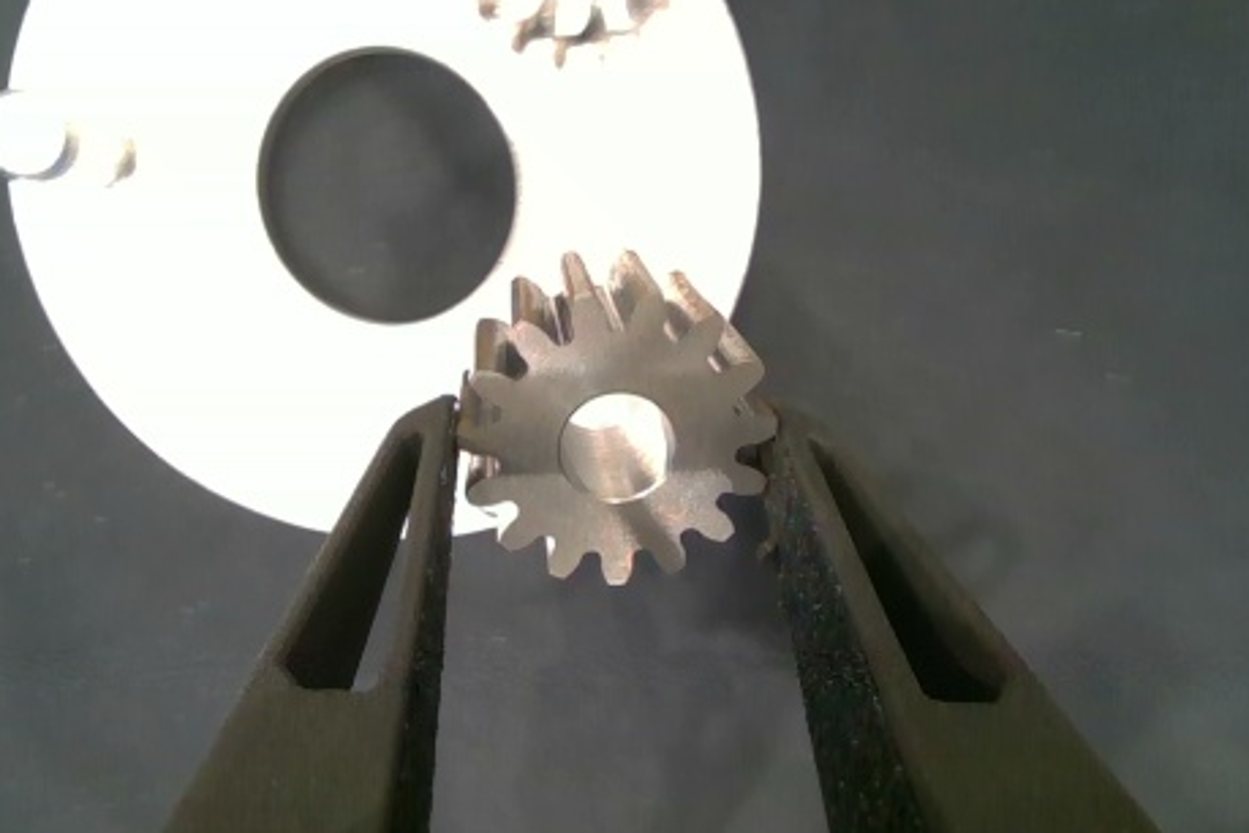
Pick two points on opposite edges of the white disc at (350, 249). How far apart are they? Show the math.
True size ≈ 13.5 cm
Opposite edges: (23, 249), (749, 249)
Size in pixels = 749 - 23 = 726 px
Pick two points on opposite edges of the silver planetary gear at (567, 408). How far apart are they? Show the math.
True size ≈ 3.7 cm
Opposite edges: (465, 387), (747, 446)
Size in pixels = √((747 - 465)² + (446 - 387)²) = 288 px
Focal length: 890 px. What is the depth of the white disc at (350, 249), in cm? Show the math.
Distance = focal length · true size / size in pixels = 890 · 13.5 / 726 = 16.5 cm
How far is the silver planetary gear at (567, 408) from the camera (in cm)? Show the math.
Distance = focal length · true size / size in pixels = 890 · 3.7 / 288 = 11.4 cm
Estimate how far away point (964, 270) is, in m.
0.181
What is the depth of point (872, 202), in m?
0.176
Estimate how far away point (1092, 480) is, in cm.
19.4
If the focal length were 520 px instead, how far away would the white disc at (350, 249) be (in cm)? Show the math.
Distance = focal length · true size / size in pixels = 520 · 13.5 / 726 = 9.7 cm
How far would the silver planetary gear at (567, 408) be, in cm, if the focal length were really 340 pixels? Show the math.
Distance = focal length · true size / size in pixels = 340 · 3.7 / 288 = 4.4 cm
